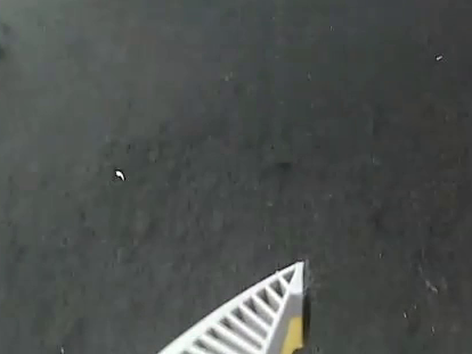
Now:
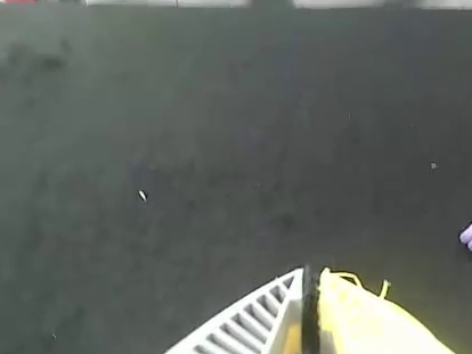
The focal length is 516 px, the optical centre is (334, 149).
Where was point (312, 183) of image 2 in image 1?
[301, 116]
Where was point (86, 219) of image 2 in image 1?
[67, 216]
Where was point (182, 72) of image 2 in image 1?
[132, 24]
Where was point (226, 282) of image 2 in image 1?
[229, 252]
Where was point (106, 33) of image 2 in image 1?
[42, 2]
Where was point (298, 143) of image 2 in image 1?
[275, 74]
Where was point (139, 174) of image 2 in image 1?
[112, 153]
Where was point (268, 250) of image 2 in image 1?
[268, 205]
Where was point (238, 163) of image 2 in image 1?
[215, 113]
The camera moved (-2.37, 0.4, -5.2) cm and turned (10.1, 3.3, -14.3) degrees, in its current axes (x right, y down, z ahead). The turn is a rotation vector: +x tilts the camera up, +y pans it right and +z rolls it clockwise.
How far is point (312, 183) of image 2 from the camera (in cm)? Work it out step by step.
Same point in image 1: (301, 116)
Lens distortion: small
Without the rotation = (301, 116) rotated by (-10.1, -3.3, 14.3) degrees = (269, 195)
Parallax in x = 269 - 312 = -43 px
Pixels from centre = 269 - 334 = -65 px
Depth = (focal length * move right - pixels from centre * move ahead) / parallax = (516 * (-2.37) - (-65) * (-5.2)) / (-43) = (-1222.92 - 338) / (-43) = -1560.92 / (-43) = 36.3 cm
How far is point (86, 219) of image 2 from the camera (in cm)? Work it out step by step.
Same point in image 1: (67, 216)
Lens distortion: small
Without the rotation = (67, 216) rotated by (-10.1, -3.3, 14.3) degrees = (-1, 237)
Parallax in x = -1 - 86 = -87 px
Pixels from centre = -1 - 334 = -335 px
Depth = (focal length * move right - pixels from centre * move ahead) / parallax = (516 * (-2.37) - (-335) * (-5.2)) / (-87) = (-1222.92 - 1742) / (-87) = -2964.92 / (-87) = 34.1 cm
